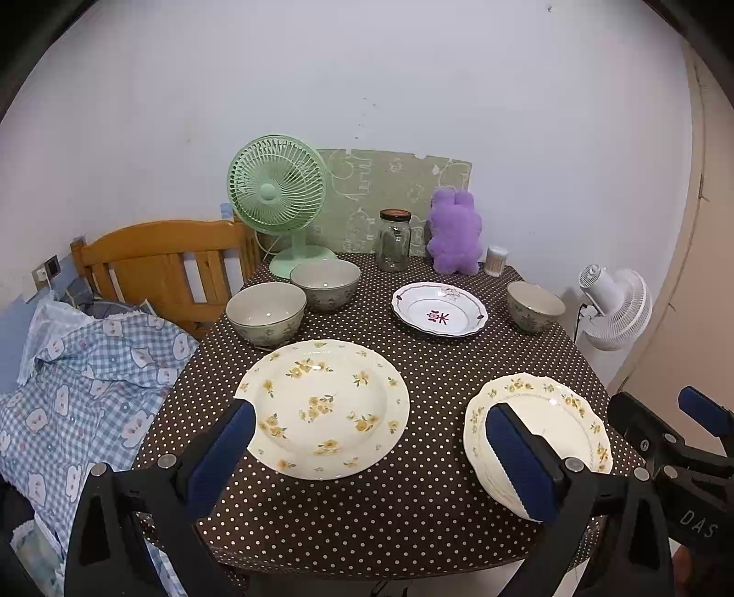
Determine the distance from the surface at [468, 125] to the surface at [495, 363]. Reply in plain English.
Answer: It's about 576 mm.
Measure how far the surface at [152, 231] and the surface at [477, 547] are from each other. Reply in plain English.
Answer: They're about 1046 mm apart.
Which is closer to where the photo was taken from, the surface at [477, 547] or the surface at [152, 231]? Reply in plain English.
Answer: The closer one is the surface at [477, 547].
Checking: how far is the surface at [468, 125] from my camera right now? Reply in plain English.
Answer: 554 mm from the camera.
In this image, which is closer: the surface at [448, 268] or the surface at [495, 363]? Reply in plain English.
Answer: The surface at [495, 363] is closest.
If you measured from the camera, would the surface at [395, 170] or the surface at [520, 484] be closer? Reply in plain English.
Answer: I'd say the surface at [520, 484].
